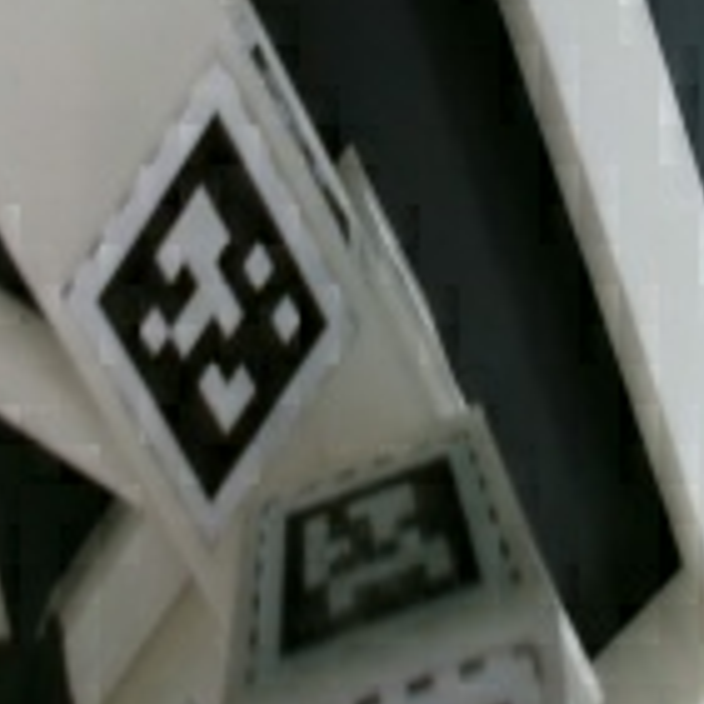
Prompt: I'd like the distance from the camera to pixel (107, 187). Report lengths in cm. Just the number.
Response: 9.5

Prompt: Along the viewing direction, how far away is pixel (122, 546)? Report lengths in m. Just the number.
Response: 0.111

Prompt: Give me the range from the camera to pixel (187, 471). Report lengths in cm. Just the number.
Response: 10.0

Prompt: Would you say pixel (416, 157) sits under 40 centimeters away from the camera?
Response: Yes.

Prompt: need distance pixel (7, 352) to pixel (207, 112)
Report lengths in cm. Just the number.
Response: 3.6

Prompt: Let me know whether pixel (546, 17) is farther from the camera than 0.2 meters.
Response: No.

